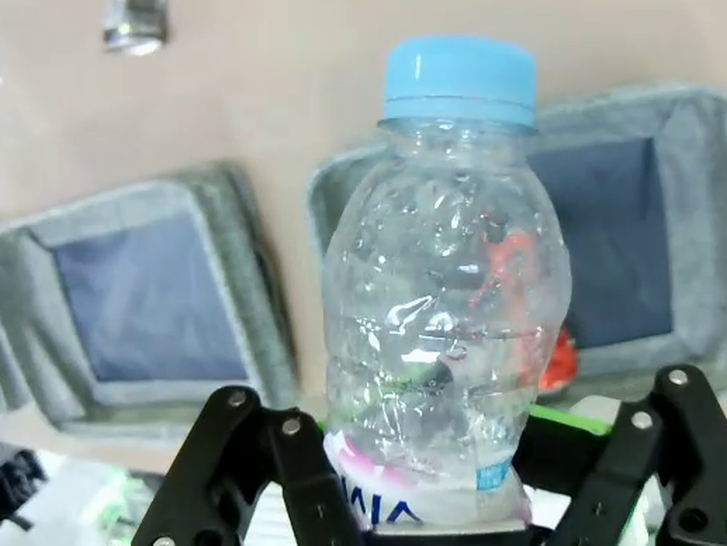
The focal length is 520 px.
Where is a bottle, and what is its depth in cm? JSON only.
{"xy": [445, 294], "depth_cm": 8.5}
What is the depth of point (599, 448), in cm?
9.7
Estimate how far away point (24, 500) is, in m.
1.72
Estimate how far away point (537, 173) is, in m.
0.37
